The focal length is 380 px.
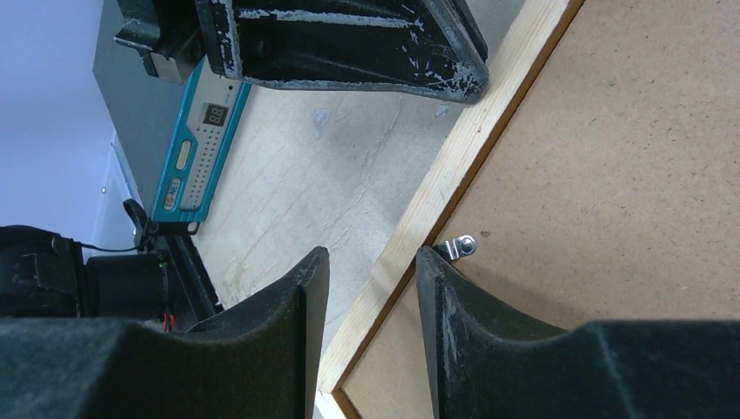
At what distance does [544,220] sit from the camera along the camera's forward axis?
12.5cm

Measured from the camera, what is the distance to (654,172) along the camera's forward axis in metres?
0.106

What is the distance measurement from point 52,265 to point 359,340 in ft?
0.841

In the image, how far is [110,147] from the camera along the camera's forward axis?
1.758 ft

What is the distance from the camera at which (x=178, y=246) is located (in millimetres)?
363

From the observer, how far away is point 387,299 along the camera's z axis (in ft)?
0.540

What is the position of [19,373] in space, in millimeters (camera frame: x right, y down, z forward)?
(-30, 13, 31)

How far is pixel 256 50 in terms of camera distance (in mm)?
115

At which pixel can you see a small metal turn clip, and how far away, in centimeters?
(456, 247), 14.6 centimeters

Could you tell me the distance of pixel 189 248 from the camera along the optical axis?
35.2cm

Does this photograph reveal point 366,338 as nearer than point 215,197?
Yes

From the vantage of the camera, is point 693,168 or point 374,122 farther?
point 374,122

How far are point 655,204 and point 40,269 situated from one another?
36.5 cm

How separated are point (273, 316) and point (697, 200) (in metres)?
0.112

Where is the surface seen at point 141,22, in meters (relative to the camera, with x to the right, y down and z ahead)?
(-0.062, -0.051, 0.098)

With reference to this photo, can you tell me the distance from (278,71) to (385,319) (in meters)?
0.112

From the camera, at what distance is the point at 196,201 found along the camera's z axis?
317 millimetres
